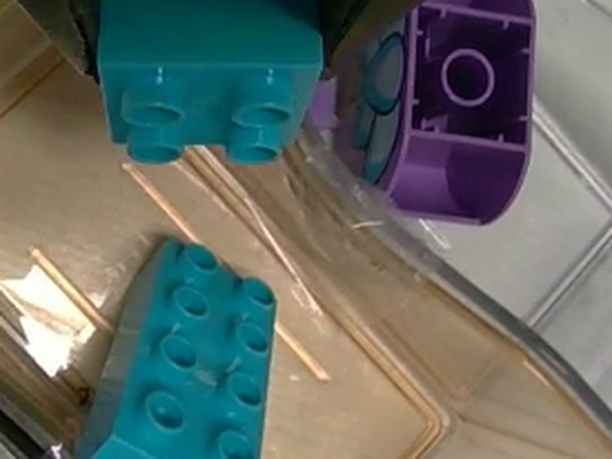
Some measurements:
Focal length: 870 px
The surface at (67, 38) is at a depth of 11.9 cm.
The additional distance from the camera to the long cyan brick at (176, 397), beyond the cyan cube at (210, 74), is 4.2 cm.
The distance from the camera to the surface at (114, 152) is 22.1 cm.
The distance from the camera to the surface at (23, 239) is 21.3 cm.
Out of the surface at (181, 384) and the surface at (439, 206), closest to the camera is the surface at (181, 384).
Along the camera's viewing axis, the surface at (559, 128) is 26.4 cm out.
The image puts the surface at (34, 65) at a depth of 21.2 cm.
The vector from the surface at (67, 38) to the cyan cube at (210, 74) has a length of 2.2 cm.
